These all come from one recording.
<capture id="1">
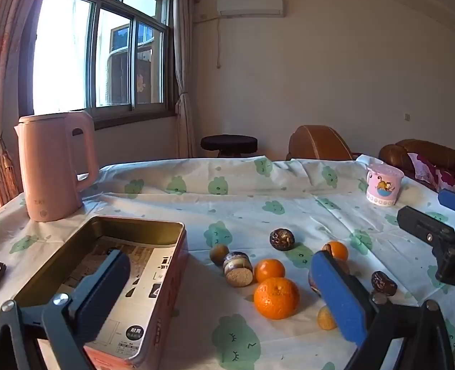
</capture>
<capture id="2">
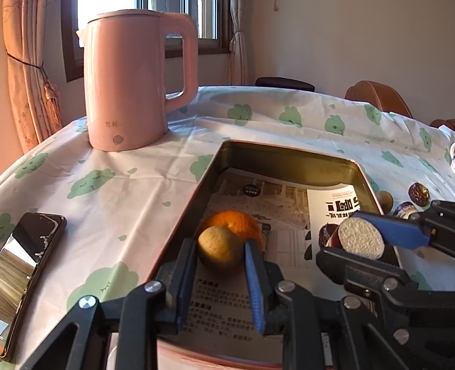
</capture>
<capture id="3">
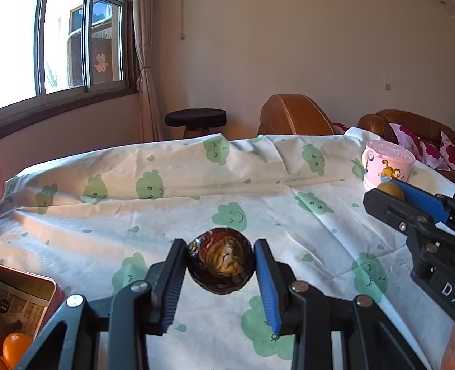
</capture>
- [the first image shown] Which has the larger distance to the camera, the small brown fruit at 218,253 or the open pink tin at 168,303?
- the small brown fruit
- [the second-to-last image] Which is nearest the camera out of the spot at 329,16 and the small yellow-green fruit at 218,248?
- the small yellow-green fruit at 218,248
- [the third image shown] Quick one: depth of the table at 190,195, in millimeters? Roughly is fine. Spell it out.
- three hundred eighteen millimetres
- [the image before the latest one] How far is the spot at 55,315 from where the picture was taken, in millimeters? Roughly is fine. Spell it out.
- one hundred one millimetres
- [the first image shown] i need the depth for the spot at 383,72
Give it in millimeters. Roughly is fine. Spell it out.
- one thousand nine hundred thirty-six millimetres
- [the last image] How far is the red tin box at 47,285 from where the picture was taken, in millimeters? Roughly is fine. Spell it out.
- one hundred nineteen millimetres
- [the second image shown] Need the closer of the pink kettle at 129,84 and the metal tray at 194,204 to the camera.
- the metal tray
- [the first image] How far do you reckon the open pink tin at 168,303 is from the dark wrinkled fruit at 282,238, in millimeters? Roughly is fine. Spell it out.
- one hundred eighty-one millimetres
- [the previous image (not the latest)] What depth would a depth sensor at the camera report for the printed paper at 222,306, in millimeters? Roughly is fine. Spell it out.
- one hundred twenty-eight millimetres
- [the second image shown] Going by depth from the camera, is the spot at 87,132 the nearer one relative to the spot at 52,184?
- no
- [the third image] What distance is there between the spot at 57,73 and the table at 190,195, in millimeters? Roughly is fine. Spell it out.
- one thousand five hundred fifty-nine millimetres
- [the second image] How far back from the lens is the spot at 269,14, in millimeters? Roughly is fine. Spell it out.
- one thousand nine hundred millimetres
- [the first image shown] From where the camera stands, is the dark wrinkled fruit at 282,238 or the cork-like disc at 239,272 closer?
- the cork-like disc
